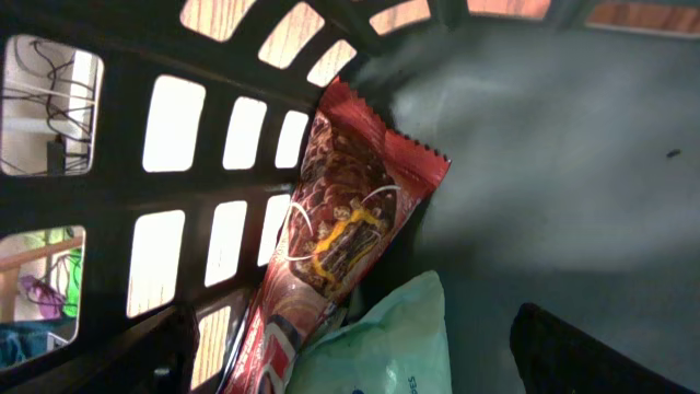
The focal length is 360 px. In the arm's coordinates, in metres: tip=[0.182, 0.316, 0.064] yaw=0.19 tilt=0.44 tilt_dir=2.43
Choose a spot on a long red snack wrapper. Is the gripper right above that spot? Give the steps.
Long red snack wrapper: pixel (340, 236)
Going straight down, the gripper lands at: (385, 267)
Offset right in the picture ≈ -0.012 m
Offset up in the picture ≈ 0.016 m
Picture right, in the arm's axes = (cos(yaw), sin(yaw)) = (cos(0.19), sin(0.19)) = (0.982, 0.189)
Picture up, in the arm's axes = (-sin(yaw), cos(yaw)) = (-0.189, 0.982)
Move = offset right × picture right + offset up × picture up = -0.012 × (0.982, 0.189) + 0.016 × (-0.189, 0.982) = (-0.015, 0.013) m
New position = tip + move = (0.182, 0.316) + (-0.015, 0.013) = (0.167, 0.329) m
Length of the move = √((-0.015)² + 0.013²) = 0.01985 m
Lined up (within 0.02 m)? 0.01985 < 0.02, so yes
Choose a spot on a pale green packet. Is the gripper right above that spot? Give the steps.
Pale green packet: pixel (389, 345)
Going straight down, the gripper lands at: (385, 267)
Offset right in the picture ≈ 0.007 m
Offset up in the picture ≈ -0.020 m
Picture right, in the arm's axes = (cos(yaw), sin(yaw)) = (cos(0.19), sin(0.19)) = (0.982, 0.189)
Picture up, in the arm's axes = (-sin(yaw), cos(yaw)) = (-0.189, 0.982)
Move = offset right × picture right + offset up × picture up = 0.007 × (0.982, 0.189) + (-0.020) × (-0.189, 0.982) = (0.011, -0.018) m
New position = tip + move = (0.182, 0.316) + (0.011, -0.018) = (0.193, 0.298) m
Length of the move = √(0.011² + (-0.018)²) = 0.021 m
Lined up (within 0.02 m)? 0.021 ≥ 0.02, so no
